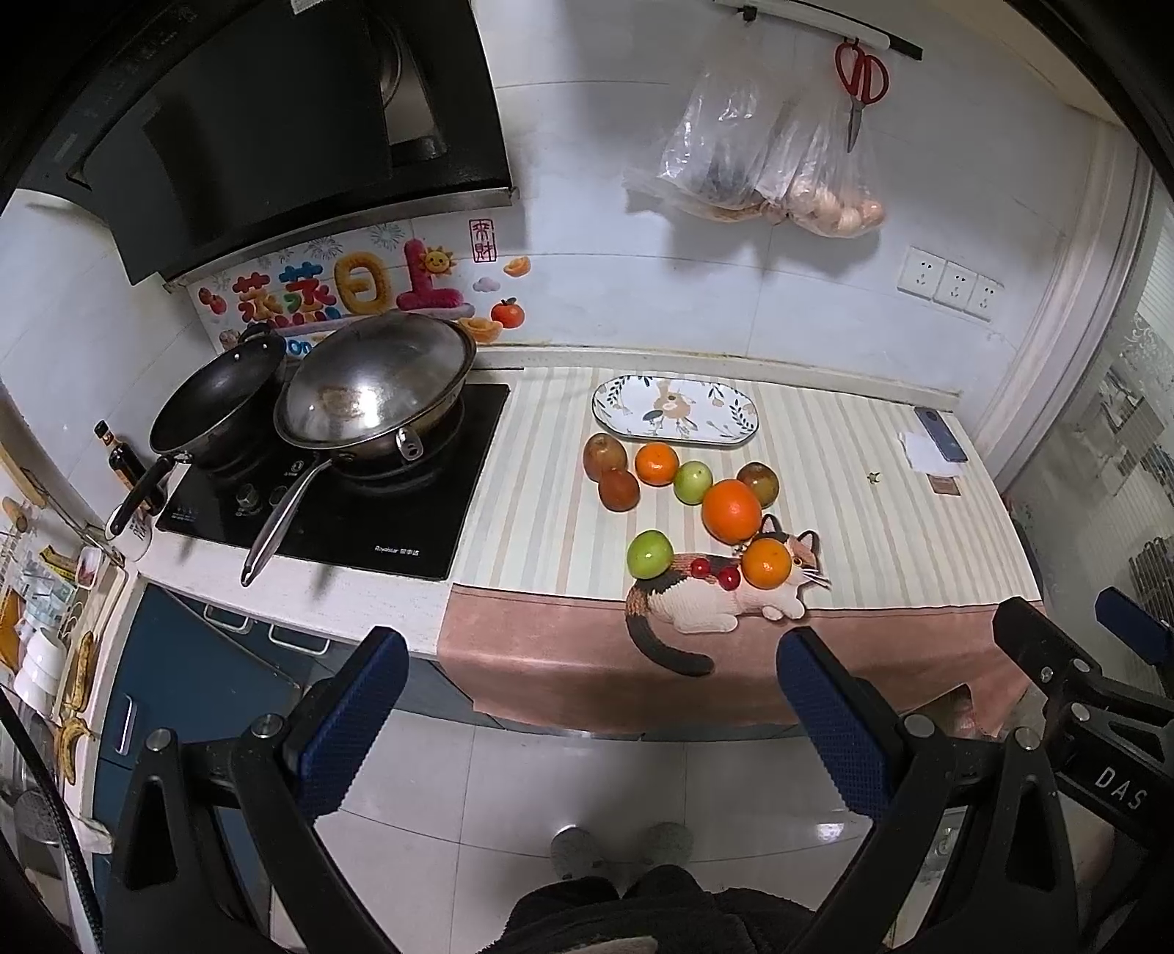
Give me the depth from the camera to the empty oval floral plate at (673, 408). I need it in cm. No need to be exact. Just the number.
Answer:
75
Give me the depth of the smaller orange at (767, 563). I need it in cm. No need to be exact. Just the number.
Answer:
52
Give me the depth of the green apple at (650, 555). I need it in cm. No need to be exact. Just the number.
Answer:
53
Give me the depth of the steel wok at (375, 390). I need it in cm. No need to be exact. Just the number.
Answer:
52
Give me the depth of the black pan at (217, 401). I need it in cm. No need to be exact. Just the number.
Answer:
71
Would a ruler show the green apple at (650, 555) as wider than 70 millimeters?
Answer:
no
